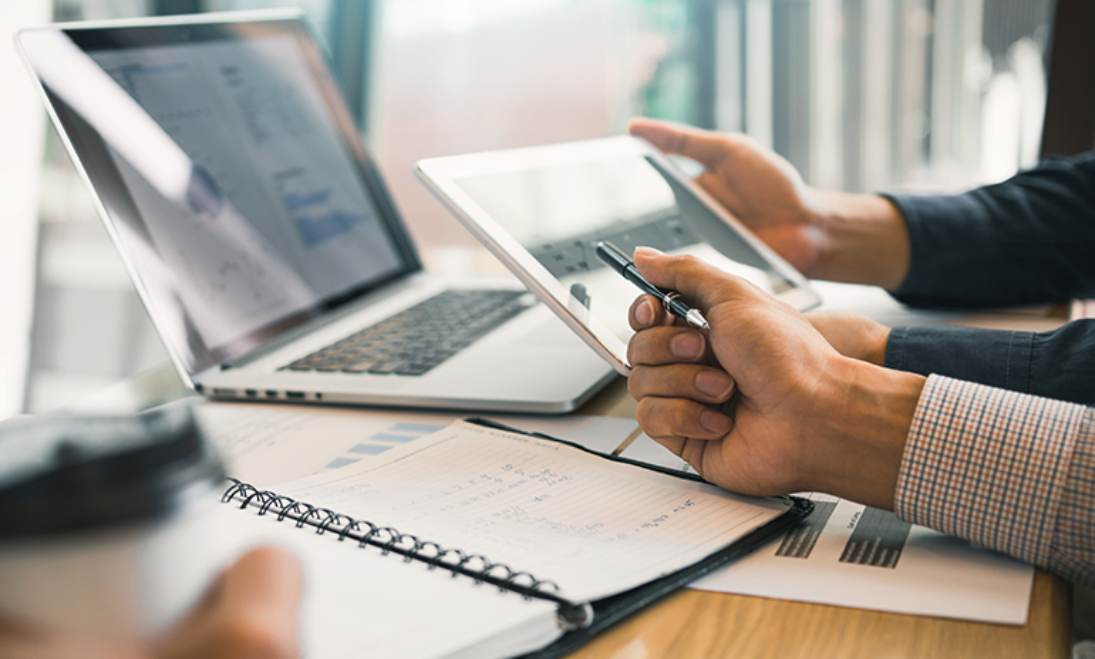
> What's the overall length of the tablet @ (x=589, y=212)?
Options: 14.7 cm | 51.4 cm | 33.9 cm | 22.3 cm
22.3 cm
> What's the overall length of the notebook page @ (x=543, y=508)?
Options: 11.0 cm | 34.0 cm | 19.3 cm
19.3 cm
> What's the overall length of the laptop?
Options: 21.7 cm | 38.9 cm | 69.6 cm | 124.9 cm
38.9 cm
> Tell me the distance between the laptop @ (x=282, y=225) and the notebook page @ (x=543, y=508).
Options: 53.1 cm | 34.6 cm
34.6 cm
> Out of the tablet @ (x=589, y=212) and the laptop, which is closer in?
Options: the laptop | the tablet
the tablet
